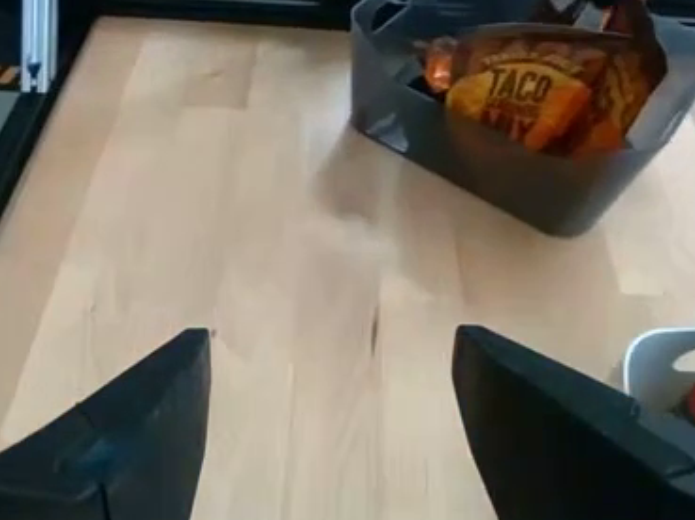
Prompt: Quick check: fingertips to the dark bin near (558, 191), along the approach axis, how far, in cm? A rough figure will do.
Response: 25 centimetres

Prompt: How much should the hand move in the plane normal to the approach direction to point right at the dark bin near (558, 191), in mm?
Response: right by 158 millimetres and down by 36 millimetres

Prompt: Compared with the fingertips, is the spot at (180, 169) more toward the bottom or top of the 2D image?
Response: top

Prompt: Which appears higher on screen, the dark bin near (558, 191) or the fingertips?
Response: the dark bin near (558, 191)

